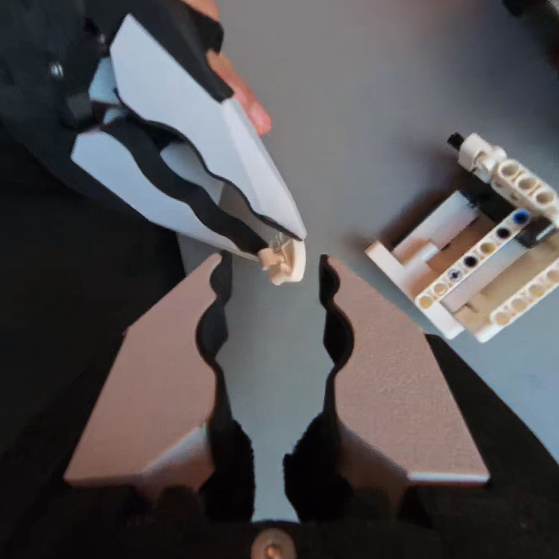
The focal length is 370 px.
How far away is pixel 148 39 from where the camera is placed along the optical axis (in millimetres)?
132

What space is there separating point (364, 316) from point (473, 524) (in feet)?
0.174

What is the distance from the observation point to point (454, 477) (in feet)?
0.199

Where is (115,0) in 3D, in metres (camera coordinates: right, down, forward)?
(-0.054, -0.092, 0.128)

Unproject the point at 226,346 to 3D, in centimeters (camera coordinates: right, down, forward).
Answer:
(-3.2, 4.1, 22.3)

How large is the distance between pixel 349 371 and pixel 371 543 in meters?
0.037

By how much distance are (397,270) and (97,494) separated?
146mm

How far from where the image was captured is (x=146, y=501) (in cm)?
6.2

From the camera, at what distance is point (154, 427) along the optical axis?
2.74 inches

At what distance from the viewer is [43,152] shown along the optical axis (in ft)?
0.551

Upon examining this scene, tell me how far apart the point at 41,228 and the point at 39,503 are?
0.728 feet

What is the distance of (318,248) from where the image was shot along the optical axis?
0.669 ft

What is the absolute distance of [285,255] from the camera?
0.175 meters

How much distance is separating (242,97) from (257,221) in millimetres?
65

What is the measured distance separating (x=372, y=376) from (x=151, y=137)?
0.150 meters

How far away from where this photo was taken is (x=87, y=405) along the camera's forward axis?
0.074 metres

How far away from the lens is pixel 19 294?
220 mm

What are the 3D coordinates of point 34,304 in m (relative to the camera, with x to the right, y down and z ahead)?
(-0.148, 0.016, 0.225)
